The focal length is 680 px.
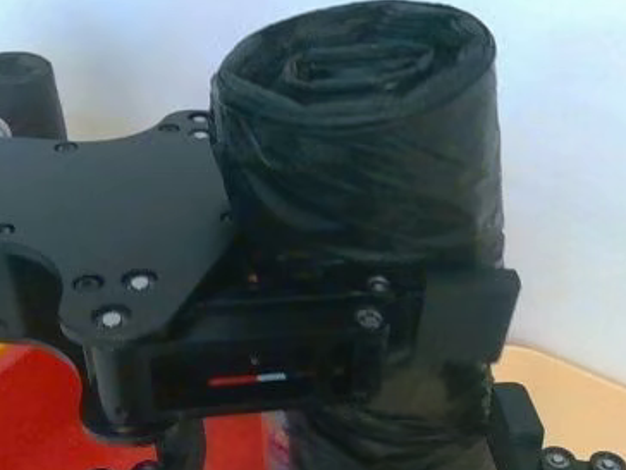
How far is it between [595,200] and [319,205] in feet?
0.692

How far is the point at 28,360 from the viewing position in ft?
1.096

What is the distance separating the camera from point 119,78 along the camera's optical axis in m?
0.424

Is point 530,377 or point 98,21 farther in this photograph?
point 98,21

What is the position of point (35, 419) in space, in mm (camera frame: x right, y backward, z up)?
(-146, -349, -97)

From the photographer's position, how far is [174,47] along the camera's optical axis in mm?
386

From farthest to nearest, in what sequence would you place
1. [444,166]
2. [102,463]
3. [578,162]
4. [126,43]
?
[126,43], [102,463], [578,162], [444,166]

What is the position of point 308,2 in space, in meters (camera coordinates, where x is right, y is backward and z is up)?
(-0.002, -0.322, 0.108)

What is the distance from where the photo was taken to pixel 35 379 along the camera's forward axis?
341 mm

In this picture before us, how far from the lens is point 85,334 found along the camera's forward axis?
102 millimetres

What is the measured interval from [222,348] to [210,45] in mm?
292

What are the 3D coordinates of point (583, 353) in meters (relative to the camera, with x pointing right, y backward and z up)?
(0.134, -0.328, -0.059)

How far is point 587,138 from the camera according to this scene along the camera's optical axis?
27.4 cm

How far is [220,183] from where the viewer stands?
5.45 inches

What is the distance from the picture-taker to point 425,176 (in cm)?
10.8

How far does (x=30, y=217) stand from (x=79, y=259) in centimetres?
1.7

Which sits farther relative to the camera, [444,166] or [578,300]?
[578,300]

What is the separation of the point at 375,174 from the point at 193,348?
0.130ft

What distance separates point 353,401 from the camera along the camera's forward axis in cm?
11.6

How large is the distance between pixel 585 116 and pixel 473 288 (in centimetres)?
18.4

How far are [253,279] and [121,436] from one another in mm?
35

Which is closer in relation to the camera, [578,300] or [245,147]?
[245,147]

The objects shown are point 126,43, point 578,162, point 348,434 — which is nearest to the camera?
point 348,434
